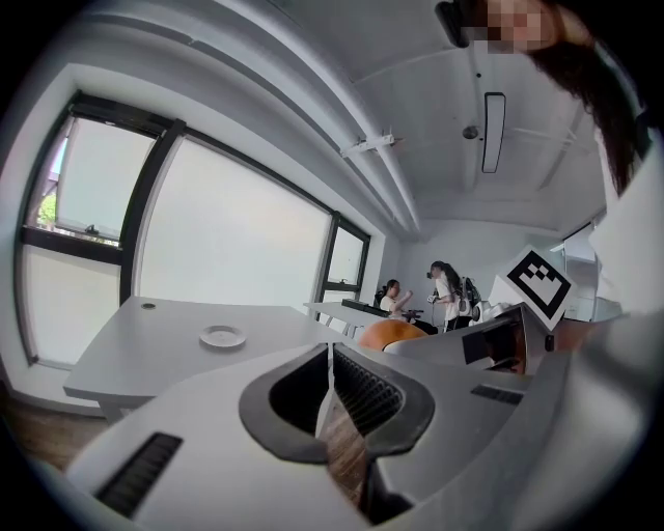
Q1. Along the viewing direction, how far away is the plate seen at <221, 337>? A rough figure will do.
A1. 0.4 m

Q2. From this vantage point, how far off is the spot at <227, 210>? A rough figure will do.
A2. 1.0 m

Q3. between the spot at <437, 319> and the spot at <239, 268> which is further from camera
A3. The spot at <437, 319>

Q4. what depth is the spot at <464, 252> at
A rough figure will do.
A4. 2.3 m

